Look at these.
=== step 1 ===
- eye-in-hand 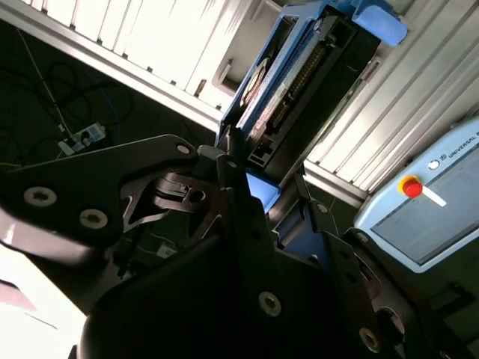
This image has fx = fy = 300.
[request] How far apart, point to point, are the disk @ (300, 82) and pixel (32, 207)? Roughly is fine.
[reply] I get 4 inches.
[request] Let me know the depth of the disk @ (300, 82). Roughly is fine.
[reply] 5 inches or so.
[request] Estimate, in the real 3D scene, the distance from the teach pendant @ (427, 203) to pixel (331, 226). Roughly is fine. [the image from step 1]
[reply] approx 20 inches
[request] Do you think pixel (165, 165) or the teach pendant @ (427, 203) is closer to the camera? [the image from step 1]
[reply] Pixel (165, 165), by the look of it.
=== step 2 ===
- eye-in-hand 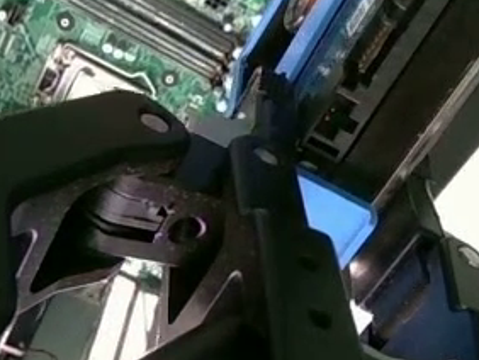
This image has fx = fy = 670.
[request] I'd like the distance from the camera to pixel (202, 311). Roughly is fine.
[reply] Roughly 4 inches from the viewpoint.
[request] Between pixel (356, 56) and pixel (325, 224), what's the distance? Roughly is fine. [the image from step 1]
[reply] It's about 3 inches.
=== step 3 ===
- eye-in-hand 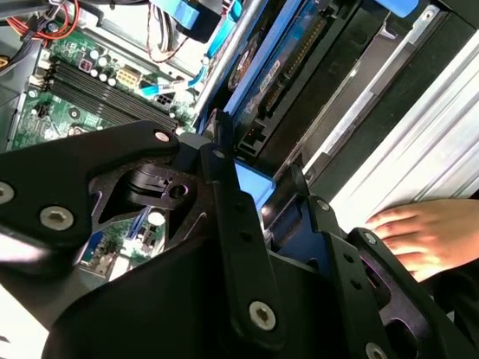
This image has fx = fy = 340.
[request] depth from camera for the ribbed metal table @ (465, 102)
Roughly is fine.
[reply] 15 inches, roughly.
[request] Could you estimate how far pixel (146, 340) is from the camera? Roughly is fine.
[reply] It's roughly 2 inches from the lens.
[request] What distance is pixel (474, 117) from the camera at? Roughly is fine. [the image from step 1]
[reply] It's 18 inches away.
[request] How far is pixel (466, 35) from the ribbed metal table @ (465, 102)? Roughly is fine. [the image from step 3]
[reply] Approximately 9 inches.
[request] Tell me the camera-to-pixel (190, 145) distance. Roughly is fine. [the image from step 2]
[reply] Roughly 5 inches.
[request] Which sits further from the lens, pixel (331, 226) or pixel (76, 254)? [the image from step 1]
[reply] It would be pixel (331, 226).
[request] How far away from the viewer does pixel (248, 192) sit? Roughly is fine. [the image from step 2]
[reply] Close to 4 inches.
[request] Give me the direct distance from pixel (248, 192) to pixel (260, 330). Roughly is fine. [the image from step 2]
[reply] approx 1 inch
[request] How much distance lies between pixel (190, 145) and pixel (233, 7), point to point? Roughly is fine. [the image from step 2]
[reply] 13 inches or so.
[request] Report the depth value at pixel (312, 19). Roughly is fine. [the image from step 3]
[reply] Estimated at 5 inches.
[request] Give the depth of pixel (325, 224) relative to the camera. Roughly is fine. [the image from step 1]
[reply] About 4 inches.
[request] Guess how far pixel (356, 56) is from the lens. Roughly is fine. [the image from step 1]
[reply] About 5 inches from the camera.
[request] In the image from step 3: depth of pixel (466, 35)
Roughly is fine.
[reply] Its depth is about 7 inches.
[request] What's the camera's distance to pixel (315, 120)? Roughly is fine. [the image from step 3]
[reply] Maybe 6 inches.
